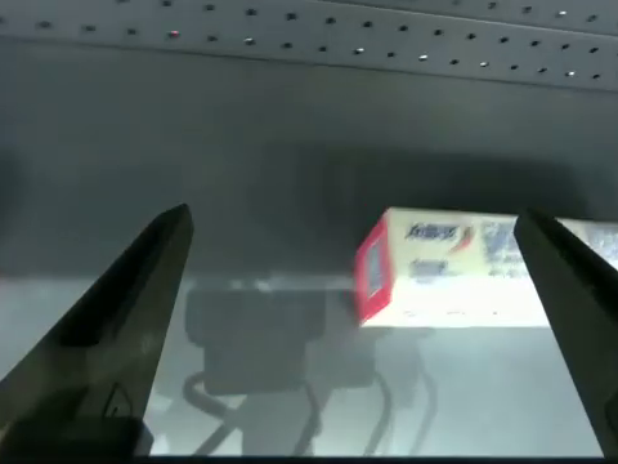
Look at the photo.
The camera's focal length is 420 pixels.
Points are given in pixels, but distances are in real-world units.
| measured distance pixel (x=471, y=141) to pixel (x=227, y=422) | 0.24 metres |
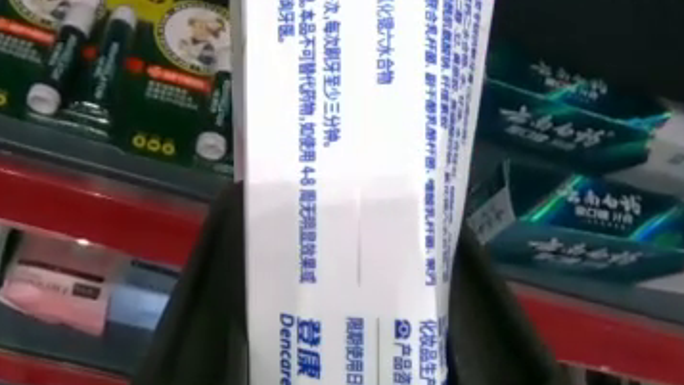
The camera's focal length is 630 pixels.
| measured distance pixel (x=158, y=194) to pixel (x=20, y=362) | 0.44 metres |
